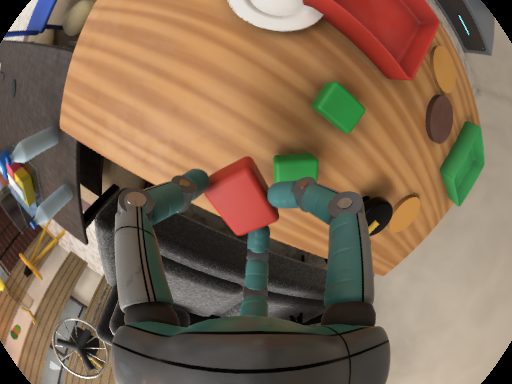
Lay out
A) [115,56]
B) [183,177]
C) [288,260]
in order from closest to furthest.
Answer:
[183,177]
[115,56]
[288,260]

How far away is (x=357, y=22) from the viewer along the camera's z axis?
95 millimetres

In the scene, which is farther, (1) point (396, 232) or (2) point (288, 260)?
(2) point (288, 260)

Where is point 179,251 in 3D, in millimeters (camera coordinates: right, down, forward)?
(-403, 313, 844)

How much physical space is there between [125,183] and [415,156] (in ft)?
5.14

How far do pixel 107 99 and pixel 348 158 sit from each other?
344mm

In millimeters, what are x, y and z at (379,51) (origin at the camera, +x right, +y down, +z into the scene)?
(133, -151, 116)

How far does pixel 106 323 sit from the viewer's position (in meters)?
0.69

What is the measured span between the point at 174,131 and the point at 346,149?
0.728 ft

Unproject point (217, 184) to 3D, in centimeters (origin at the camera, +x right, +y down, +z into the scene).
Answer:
(-2.6, -0.5, 11.8)

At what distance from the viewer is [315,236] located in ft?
0.96

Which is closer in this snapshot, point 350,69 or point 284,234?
point 350,69

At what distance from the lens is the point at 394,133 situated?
19.7 centimetres

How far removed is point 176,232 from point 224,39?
3.095ft

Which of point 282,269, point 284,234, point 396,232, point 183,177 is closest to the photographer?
point 183,177

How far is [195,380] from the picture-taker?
0.01m

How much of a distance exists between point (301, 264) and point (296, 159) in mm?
1271

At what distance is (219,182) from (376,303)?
6.480ft

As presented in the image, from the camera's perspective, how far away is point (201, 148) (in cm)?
20.8

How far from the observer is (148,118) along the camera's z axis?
7.18 inches

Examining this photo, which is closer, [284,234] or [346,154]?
[346,154]

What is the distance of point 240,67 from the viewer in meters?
0.16

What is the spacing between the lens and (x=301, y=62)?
157mm
